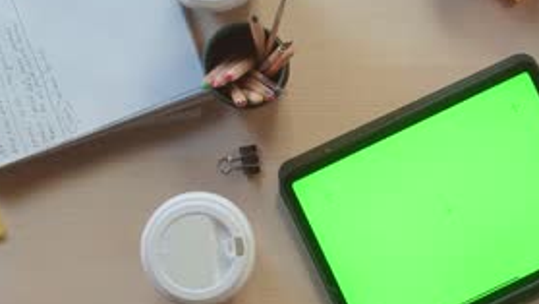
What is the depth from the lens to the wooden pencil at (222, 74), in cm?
76.4
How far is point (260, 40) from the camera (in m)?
0.756
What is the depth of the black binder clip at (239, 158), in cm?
81.7
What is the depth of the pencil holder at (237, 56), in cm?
78.3
